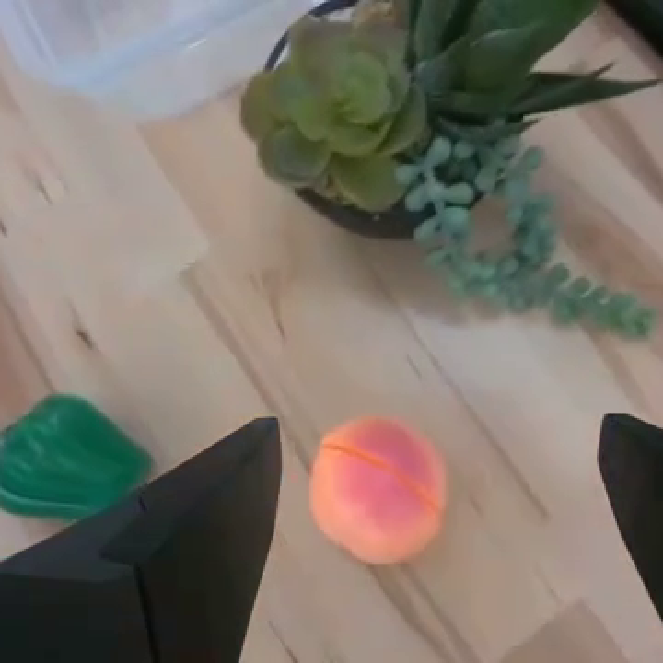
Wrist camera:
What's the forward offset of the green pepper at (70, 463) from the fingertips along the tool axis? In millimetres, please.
Approximately 98 millimetres.

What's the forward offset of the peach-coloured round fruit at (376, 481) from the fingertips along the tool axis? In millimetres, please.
Approximately 86 millimetres.

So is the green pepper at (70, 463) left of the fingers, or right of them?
Easy: left.

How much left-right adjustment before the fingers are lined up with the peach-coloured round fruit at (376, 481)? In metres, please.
Around 0.014 metres left.

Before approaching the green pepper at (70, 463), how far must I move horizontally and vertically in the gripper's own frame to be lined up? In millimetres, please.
It's 130 millimetres left and 69 millimetres down.

